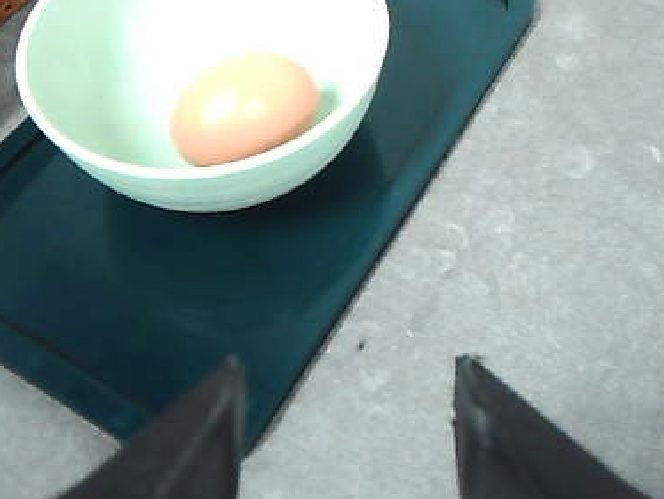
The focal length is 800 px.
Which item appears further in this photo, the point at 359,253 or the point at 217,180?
the point at 359,253

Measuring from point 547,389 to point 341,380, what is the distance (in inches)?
2.77

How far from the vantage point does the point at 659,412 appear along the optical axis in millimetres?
270

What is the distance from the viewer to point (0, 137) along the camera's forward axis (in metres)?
0.348

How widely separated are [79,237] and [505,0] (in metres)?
0.217

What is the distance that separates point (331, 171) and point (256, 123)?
47 mm

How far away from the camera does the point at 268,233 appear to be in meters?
0.311

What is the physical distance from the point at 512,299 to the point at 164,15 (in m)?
0.180

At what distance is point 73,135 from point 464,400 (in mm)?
209

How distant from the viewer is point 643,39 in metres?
0.356

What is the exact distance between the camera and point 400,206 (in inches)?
12.22

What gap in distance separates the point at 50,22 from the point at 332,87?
4.22 inches

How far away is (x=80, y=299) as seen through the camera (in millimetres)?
301

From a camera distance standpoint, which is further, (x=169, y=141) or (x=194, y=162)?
(x=169, y=141)

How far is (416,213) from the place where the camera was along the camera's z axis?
0.316 meters

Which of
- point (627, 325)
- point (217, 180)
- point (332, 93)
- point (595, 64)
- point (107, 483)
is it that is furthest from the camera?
point (595, 64)

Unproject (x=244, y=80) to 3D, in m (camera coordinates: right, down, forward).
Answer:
(-0.033, -0.063, 0.296)

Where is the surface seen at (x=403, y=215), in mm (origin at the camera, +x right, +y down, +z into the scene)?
(28, -13, 312)

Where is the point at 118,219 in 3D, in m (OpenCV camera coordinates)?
(-0.085, -0.012, 0.319)

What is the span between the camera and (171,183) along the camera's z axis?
10.21 inches

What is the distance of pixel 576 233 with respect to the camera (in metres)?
0.307

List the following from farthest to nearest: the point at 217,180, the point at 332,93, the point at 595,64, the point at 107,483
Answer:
the point at 595,64 > the point at 332,93 > the point at 217,180 > the point at 107,483
